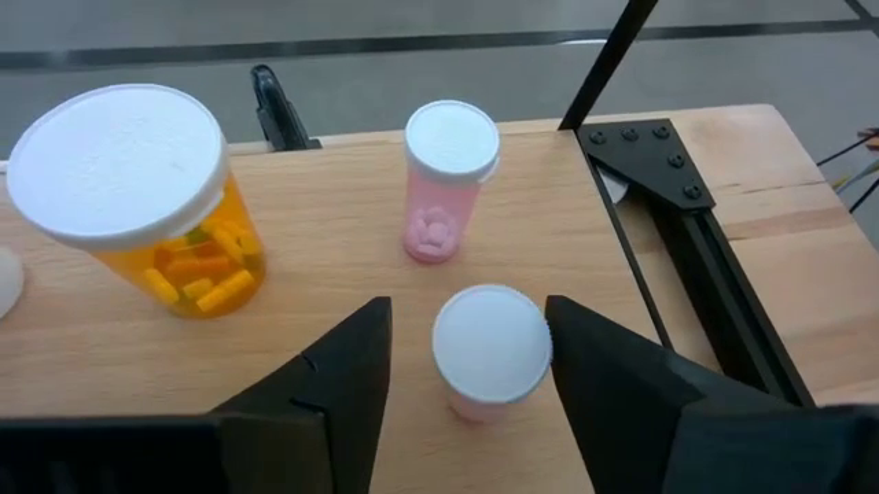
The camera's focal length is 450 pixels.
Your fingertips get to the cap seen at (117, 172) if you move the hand 8.4 centimetres to the left, 3.6 centimetres up and 0.6 centimetres forward.
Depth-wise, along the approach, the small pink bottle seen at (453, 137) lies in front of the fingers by 3.0 centimetres.
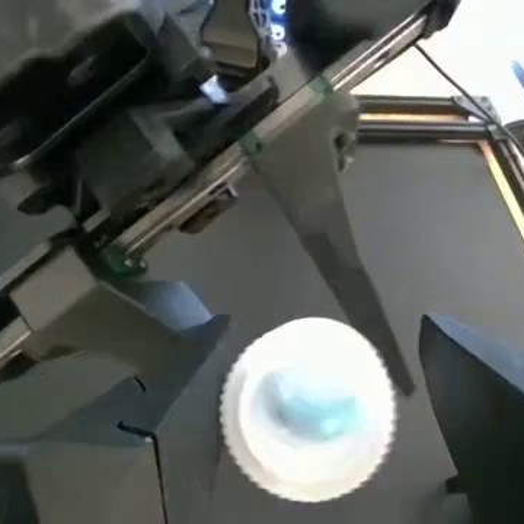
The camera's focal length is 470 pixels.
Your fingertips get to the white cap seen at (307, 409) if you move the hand 0.8 centimetres to the left, 0.1 centimetres down and 2.4 centimetres back.
